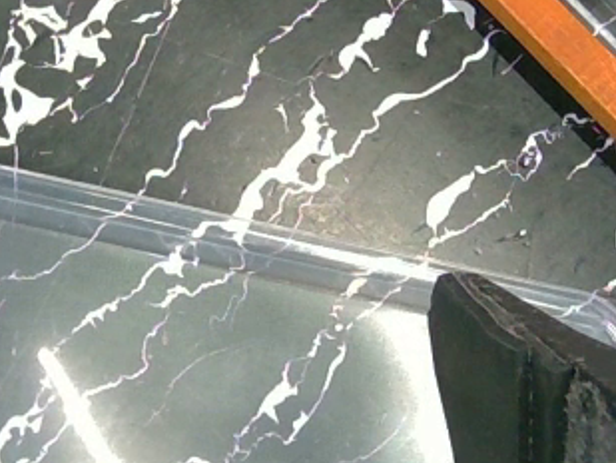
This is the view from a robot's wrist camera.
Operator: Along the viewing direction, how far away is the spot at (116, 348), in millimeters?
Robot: ~304mm
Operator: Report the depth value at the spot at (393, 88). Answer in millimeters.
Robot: ~314mm
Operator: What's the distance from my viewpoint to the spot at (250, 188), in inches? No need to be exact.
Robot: ~12in
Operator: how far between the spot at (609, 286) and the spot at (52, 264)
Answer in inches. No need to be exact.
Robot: ~9in
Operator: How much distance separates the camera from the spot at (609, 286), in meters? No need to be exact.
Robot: ~0.31m
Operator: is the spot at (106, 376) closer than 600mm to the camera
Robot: Yep
